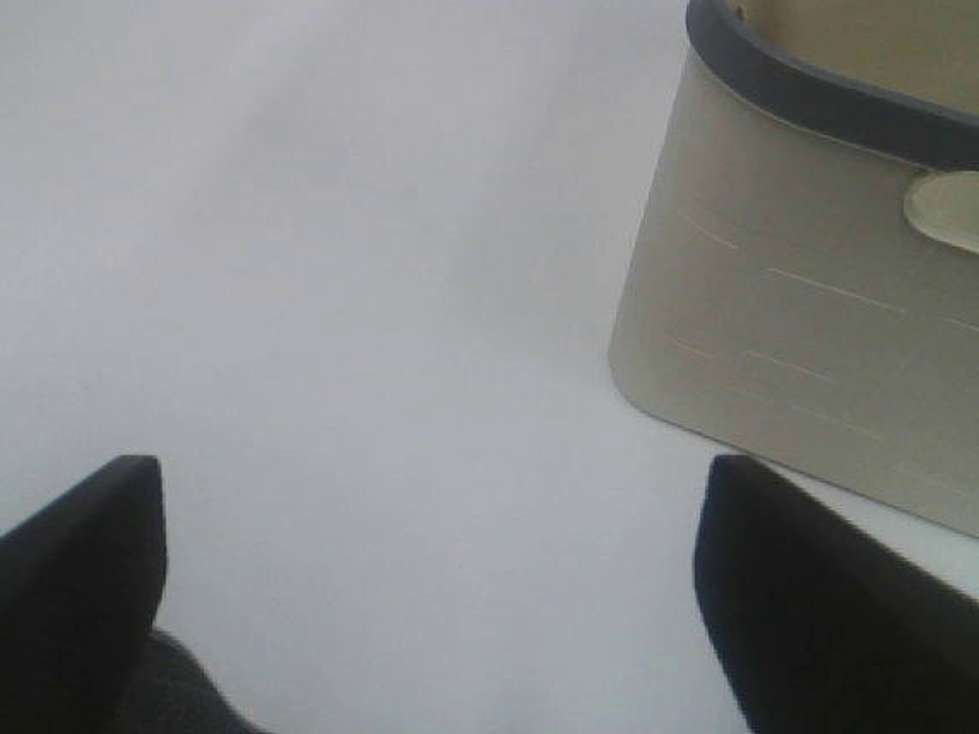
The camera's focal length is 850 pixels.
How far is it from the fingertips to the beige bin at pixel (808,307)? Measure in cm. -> 24.3
